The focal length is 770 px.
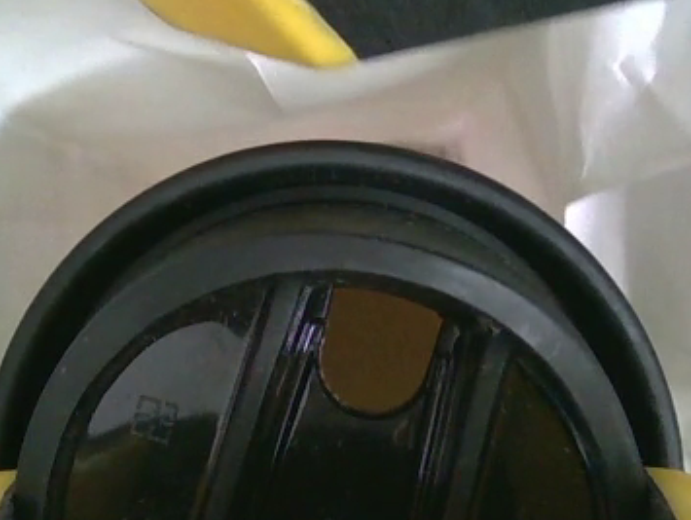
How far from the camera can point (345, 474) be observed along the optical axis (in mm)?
87

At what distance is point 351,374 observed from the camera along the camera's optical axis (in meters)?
0.087

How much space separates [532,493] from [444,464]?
1.0cm

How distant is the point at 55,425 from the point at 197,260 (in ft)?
0.077

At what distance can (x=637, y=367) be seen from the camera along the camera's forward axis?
96 mm

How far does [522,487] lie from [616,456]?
0.035 feet

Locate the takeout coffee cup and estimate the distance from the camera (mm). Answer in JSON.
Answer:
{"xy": [331, 409], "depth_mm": 87}

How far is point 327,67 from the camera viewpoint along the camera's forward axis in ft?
0.262

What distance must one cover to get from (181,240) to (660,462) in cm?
6.4

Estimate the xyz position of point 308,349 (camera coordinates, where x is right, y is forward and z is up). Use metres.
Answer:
(-0.004, 0.085, -0.010)

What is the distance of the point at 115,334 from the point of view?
3.16 inches

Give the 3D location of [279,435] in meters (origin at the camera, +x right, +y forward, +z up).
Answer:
(-0.007, 0.086, -0.019)

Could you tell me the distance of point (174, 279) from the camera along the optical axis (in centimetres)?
8.0

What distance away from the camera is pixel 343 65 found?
0.262 feet

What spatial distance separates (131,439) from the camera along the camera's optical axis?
3.29 inches
